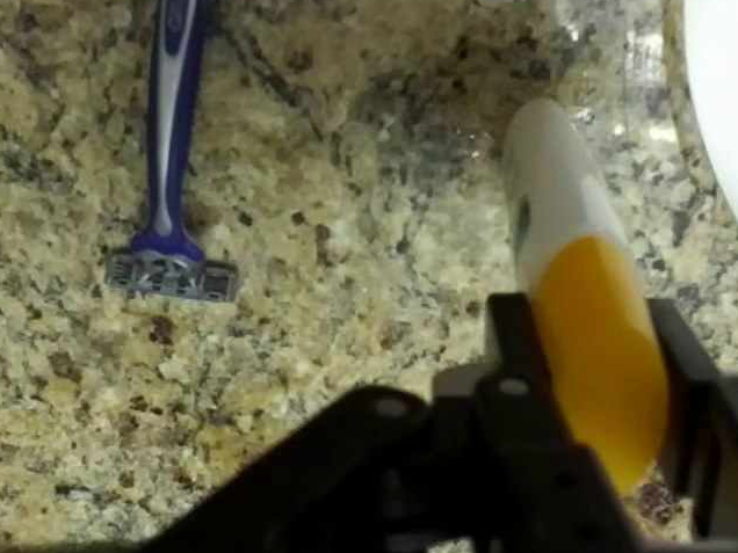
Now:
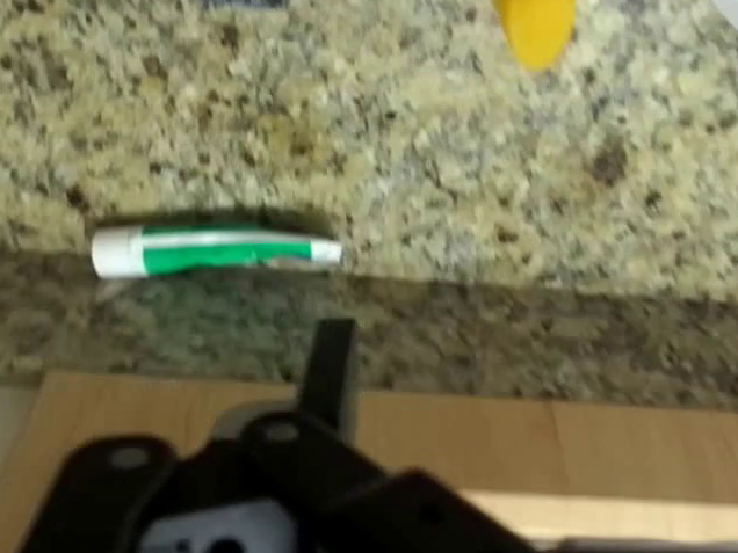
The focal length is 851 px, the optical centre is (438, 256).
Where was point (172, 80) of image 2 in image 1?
[86, 382]
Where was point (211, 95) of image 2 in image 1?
[137, 401]
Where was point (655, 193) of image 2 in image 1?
hidden
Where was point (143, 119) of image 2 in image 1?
[48, 430]
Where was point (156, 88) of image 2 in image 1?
[65, 392]
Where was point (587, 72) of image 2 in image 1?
hidden
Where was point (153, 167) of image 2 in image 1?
[60, 489]
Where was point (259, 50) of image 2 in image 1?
[199, 347]
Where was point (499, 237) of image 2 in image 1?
out of view
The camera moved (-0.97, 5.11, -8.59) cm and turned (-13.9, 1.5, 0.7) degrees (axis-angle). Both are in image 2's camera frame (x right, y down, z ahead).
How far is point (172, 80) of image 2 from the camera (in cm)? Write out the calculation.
Same point in image 1: (86, 382)
Lens distortion: small
Corrected for the turn = (86, 382) rotated by (13.9, -1.5, -0.7) degrees = (62, 179)
Parallax in x = 62 - 172 = -110 px
Pixels from centre = 62 - 438 = -376 px
Depth = (focal length * move right - pixels from centre * move ahead) / parallax = (851 * (-0.97) - (-376) * (-8.59)) / (-110) = (-825.47 - 3229.84) / (-110) = -4055.31 / (-110) = 36.9 cm
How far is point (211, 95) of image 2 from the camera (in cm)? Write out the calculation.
Same point in image 1: (137, 401)
Lens distortion: small
Corrected for the turn = (137, 401) rotated by (13.9, -1.5, -0.7) degrees = (116, 197)
Parallax in y = 197 - 95 = 102 px
Pixels from centre = 197 - 256 = -59 px
Depth = (focal length * move down - pixels from centre * move ahead) / parallax = (851 * 5.11 - (-59) * (-8.59)) / 102 = (4348.61 - 506.81) / 102 = 3841.8 / 102 = 37.7 cm
